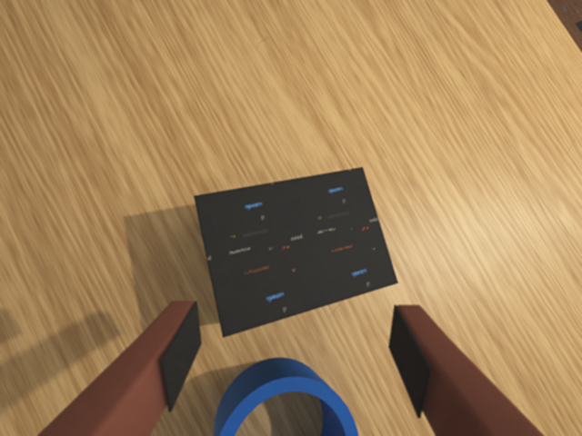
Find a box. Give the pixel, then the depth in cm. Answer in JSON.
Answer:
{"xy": [292, 247], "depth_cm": 18.5}

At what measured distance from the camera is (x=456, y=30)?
0.358 metres

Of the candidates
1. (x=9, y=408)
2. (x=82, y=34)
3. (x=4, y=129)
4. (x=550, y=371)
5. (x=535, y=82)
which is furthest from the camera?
(x=535, y=82)

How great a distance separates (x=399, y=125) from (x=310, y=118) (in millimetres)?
101

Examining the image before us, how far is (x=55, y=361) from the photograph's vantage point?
0.636 feet

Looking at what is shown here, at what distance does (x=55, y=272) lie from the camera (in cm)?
20.5

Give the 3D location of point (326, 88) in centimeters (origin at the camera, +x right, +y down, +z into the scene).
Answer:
(3.7, -13.4, 29.3)

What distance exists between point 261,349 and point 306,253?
9.7cm

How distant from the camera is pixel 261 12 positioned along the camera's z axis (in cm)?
29.4

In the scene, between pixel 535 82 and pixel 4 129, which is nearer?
pixel 4 129

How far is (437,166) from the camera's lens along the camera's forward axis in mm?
306

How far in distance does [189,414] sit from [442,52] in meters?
0.452

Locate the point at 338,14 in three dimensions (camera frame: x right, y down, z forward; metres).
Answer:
(0.054, -0.230, 0.318)

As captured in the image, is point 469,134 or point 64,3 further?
point 469,134

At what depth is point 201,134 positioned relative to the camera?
0.826 ft

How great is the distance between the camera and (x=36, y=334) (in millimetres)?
195

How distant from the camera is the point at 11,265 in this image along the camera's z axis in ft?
0.654

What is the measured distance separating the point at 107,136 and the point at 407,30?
1.138 ft
